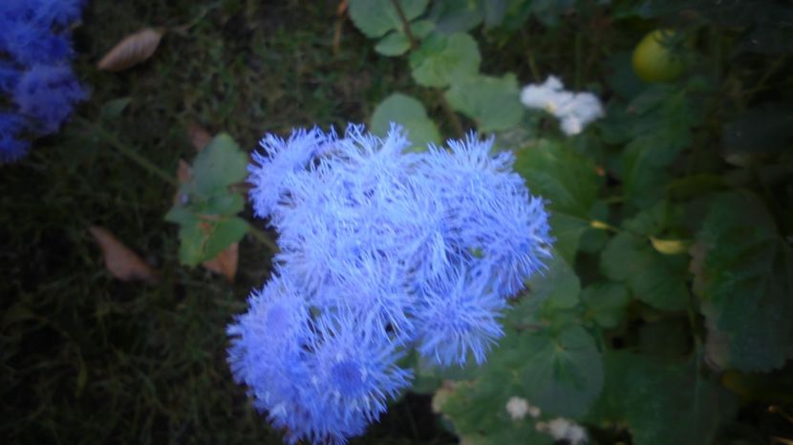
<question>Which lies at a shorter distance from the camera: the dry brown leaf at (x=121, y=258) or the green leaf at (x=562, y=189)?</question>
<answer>The green leaf is the nearer one.</answer>
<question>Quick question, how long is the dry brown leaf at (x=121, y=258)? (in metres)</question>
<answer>About 0.052 metres, I think.</answer>
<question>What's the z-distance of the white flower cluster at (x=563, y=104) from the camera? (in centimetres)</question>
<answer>The depth is 45.9 centimetres.</answer>
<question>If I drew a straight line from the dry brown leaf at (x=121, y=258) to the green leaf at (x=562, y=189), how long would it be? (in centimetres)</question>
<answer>27.3 centimetres or so.</answer>
